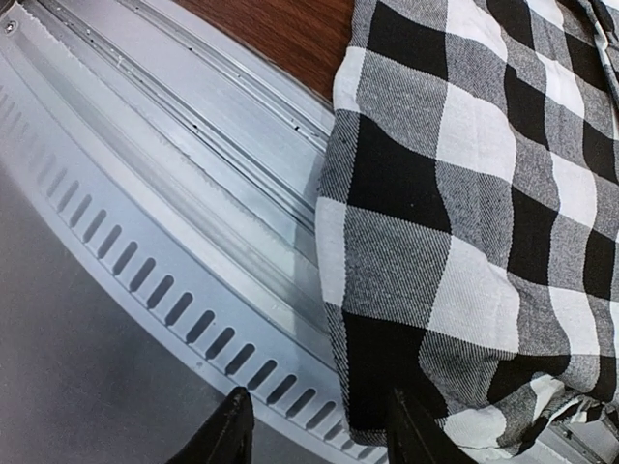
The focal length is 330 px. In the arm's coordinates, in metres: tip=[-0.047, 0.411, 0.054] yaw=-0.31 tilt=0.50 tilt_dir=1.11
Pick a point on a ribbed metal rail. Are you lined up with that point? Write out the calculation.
Ribbed metal rail: pixel (173, 194)
Spot straight below the gripper: (311, 365)
Offset right in the picture: about -0.058 m
Offset up in the picture: about 0.074 m
Picture right, in the arm's axes = (cos(yaw), sin(yaw)) = (cos(-0.31), sin(-0.31)) = (0.952, -0.305)
Picture up, in the arm's axes = (-sin(yaw), cos(yaw)) = (0.305, 0.952)
Move = offset right * picture right + offset up * picture up = -0.058 * (0.952, -0.305) + 0.074 * (0.305, 0.952) = (-0.033, 0.088) m
Target = tip + move = (-0.047, 0.411) + (-0.033, 0.088) = (-0.080, 0.499) m
Distance to move = sqrt((-0.033)^2 + 0.088^2) = 0.094 m
Lined up (within 0.02 m)? 0.094 >= 0.02, so no
